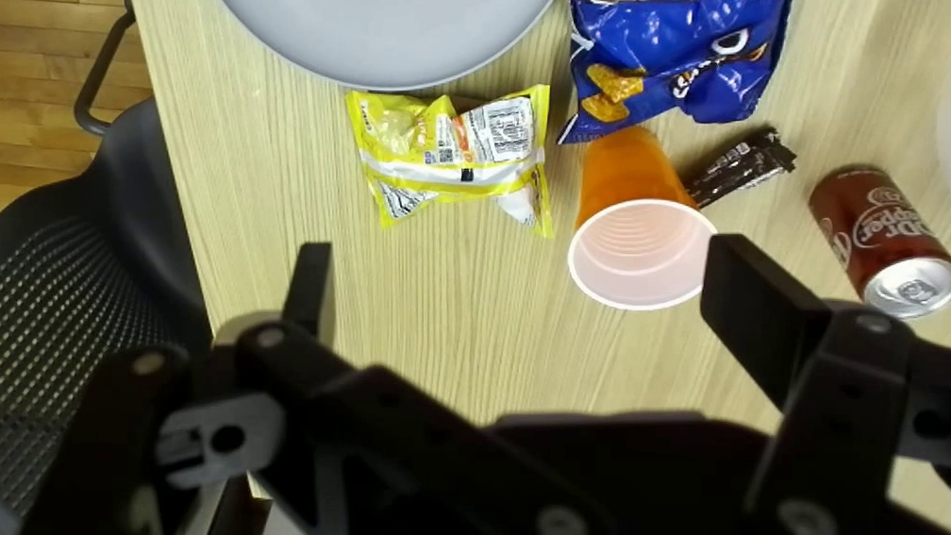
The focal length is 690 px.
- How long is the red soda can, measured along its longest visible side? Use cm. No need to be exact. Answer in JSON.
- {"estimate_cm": 11}
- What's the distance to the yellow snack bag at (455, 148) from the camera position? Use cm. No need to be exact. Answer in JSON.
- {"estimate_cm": 50}
